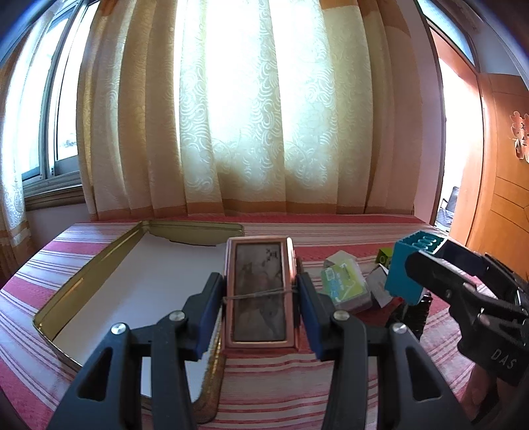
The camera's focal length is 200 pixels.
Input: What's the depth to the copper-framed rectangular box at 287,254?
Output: About 12.0 cm
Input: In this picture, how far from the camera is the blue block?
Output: About 11.0 cm
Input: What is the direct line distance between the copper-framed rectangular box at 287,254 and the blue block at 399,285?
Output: About 8.4 cm
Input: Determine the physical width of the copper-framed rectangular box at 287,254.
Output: About 3.6 cm
